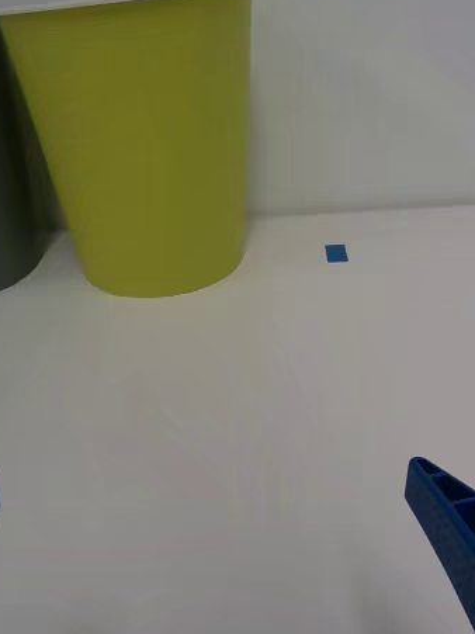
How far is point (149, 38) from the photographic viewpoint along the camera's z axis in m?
0.354

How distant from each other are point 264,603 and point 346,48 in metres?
0.491

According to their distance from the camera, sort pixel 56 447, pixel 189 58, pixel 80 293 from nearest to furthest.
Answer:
pixel 56 447 < pixel 189 58 < pixel 80 293

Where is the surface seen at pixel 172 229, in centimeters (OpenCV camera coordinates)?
(-5.3, -7.0, 44.3)

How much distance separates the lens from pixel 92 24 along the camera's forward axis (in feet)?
1.123

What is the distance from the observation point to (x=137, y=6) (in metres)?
0.340

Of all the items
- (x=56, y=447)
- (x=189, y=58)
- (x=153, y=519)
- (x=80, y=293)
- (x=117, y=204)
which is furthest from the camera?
(x=80, y=293)

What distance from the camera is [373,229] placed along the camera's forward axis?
57.6 cm

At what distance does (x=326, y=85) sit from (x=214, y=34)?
205 mm

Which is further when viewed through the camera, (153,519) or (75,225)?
(75,225)

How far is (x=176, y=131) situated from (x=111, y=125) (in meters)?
0.046

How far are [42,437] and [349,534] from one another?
188 mm

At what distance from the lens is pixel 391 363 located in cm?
38.0

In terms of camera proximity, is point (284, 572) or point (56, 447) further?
point (56, 447)

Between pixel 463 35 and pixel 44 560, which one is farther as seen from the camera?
pixel 463 35

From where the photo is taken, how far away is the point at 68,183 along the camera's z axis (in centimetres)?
43.2

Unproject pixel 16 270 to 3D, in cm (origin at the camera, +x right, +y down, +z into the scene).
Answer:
(-21.1, -4.4, 51.4)

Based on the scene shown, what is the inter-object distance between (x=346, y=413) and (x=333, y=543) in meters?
0.093

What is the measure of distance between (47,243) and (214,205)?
0.770 feet

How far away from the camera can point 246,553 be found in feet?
0.849

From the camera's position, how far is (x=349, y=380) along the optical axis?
36.7cm

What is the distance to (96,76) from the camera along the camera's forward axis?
36.3cm

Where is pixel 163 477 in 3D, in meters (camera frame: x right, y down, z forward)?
(-0.041, 0.088, 0.302)
